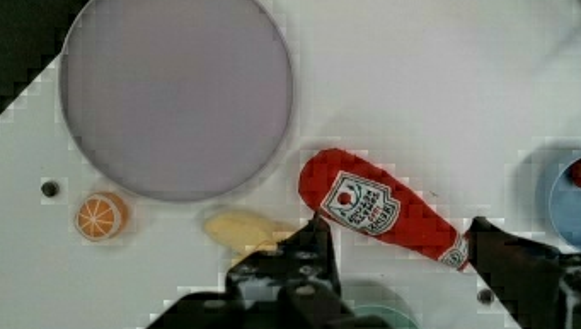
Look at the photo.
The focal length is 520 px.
- Would you say the point at 402,29 sits under 24cm away from the camera? (Y/N)
- N
- how far away is the point at 268,145 from the camera in this shot
- 54cm
- Which one is closer to the lens, the point at 462,309 or the point at 200,316, in this image?
- the point at 200,316
- The white counter at 408,55 is how far from the camera?
- 54cm
- what depth is the point at 343,79 at
- 54cm
